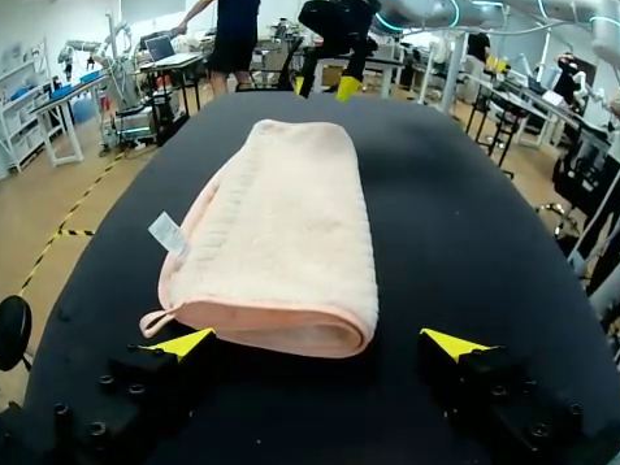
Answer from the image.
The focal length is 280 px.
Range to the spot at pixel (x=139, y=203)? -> 12.9in
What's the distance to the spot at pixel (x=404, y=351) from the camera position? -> 8.0in
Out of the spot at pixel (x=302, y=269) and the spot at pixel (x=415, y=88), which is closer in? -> the spot at pixel (x=302, y=269)
